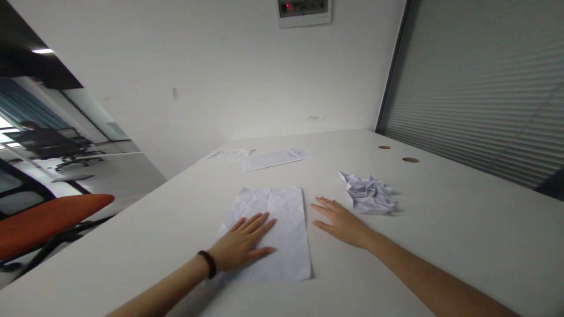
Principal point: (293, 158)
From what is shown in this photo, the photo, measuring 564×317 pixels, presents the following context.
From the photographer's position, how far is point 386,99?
108.3cm

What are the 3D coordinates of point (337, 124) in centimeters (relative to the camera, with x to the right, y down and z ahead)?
(37.1, -38.0, 115.2)

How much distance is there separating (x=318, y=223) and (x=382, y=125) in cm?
126.8

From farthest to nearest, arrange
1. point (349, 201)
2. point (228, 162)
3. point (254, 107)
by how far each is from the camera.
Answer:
point (254, 107), point (228, 162), point (349, 201)

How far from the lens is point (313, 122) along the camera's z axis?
114.3cm

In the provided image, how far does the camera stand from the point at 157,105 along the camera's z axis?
109.2 cm

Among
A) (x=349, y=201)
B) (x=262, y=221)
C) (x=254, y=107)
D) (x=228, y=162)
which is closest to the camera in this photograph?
(x=262, y=221)

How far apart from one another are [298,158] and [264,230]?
0.47 m

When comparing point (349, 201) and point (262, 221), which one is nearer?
point (262, 221)

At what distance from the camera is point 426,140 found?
87.0cm

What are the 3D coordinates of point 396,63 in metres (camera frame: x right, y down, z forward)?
(0.704, -0.862, 0.941)

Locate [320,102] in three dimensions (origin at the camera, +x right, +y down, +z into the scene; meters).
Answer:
(0.223, -0.601, 1.111)

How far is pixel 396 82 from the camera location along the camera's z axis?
3.232 ft

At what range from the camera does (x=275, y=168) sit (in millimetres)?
639

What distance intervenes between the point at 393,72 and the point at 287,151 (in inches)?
42.26

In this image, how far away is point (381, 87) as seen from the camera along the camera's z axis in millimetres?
1046

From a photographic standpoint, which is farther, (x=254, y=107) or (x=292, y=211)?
(x=254, y=107)

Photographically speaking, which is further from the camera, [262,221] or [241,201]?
[241,201]

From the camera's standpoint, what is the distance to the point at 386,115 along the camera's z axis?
1128 millimetres

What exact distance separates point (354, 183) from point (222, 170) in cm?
57.3

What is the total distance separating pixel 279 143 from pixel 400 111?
95.6 cm

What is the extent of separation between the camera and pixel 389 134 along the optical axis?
1.14 m

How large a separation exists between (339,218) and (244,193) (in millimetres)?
311
